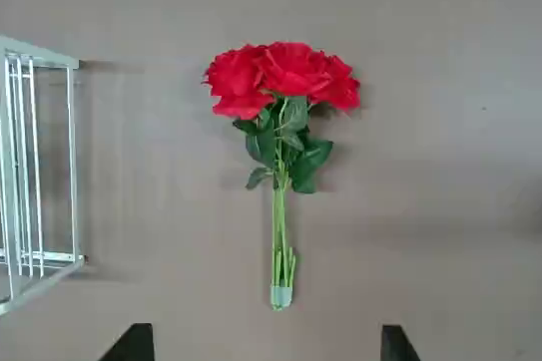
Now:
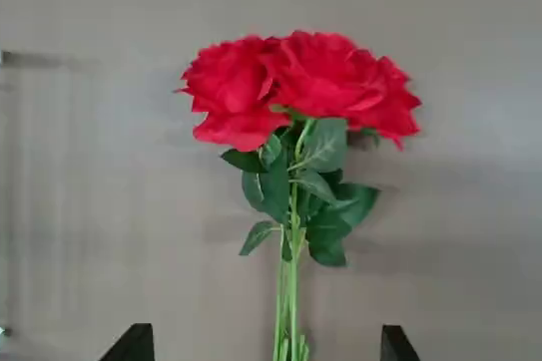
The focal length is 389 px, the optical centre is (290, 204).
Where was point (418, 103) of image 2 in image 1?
[358, 84]
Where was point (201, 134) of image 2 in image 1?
[217, 110]
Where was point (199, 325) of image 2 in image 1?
[219, 246]
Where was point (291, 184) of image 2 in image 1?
[278, 140]
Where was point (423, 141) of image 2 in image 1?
[366, 111]
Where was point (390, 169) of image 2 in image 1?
[346, 131]
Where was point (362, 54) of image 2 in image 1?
[316, 55]
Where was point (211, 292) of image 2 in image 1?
[227, 222]
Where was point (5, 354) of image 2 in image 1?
[86, 273]
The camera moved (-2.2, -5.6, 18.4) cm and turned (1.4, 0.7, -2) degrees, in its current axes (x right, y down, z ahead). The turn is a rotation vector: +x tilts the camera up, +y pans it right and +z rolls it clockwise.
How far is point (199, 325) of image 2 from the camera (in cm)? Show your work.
Match in image 1: (219, 246)
Lens distortion: small
With the camera's turn undone = (219, 246) rotated by (-1.4, -0.7, 2) degrees = (212, 253)
Shift in y = 253 - 325 = -72 px
Pixels from centre = 253 - 204 = 49 px
Depth = (focal length * move down - pixels from centre * move ahead) / shift = (389 * (-5.6) - 49 * 18.4) / (-72) = (-2178.4 - 901.6) / (-72) = -3080 / (-72) = 42.8 cm
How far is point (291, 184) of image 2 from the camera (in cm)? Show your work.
Match in image 1: (278, 140)
Lens distortion: small
With the camera's turn undone = (278, 140) rotated by (-1.4, -0.7, 2) degrees = (275, 149)
Shift in y = 149 - 184 = -35 px
Pixels from centre = 149 - 204 = -55 px
Depth = (focal length * move down - pixels from centre * move ahead) / shift = (389 * (-5.6) - (-55) * 18.4) / (-35) = (-2178.4 - (-1012)) / (-35) = -1166.4 / (-35) = 33.3 cm
